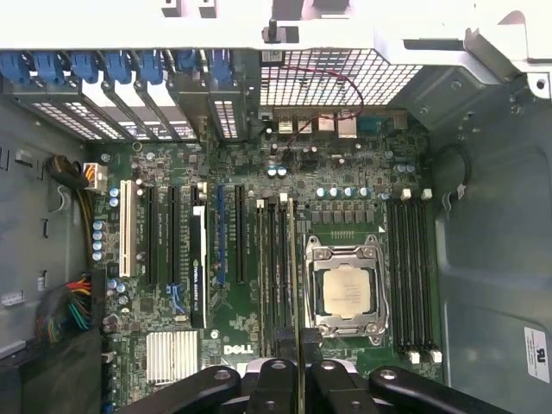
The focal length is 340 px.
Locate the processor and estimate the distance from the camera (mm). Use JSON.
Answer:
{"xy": [347, 294], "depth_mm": 312}

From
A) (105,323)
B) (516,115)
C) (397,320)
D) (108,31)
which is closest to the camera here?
(108,31)

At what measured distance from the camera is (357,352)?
0.32 metres

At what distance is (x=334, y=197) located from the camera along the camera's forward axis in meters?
0.33

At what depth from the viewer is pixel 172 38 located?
6.91 inches

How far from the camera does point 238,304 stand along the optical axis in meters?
0.31

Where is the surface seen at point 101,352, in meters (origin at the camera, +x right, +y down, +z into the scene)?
(-0.143, 0.116, 0.280)

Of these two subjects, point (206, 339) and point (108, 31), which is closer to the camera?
point (108, 31)

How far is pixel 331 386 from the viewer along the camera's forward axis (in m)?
0.10

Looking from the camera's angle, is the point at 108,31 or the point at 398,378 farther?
the point at 108,31

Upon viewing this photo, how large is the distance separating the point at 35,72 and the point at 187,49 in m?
0.10

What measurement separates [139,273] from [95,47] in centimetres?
19.9

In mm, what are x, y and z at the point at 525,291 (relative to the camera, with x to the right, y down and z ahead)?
(164, 52, 221)

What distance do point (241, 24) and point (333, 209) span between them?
0.19m

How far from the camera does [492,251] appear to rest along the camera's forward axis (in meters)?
0.26

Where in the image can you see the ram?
(292, 260)

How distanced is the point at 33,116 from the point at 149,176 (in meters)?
0.10

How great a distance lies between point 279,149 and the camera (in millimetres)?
327

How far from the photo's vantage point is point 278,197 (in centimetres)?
32.0
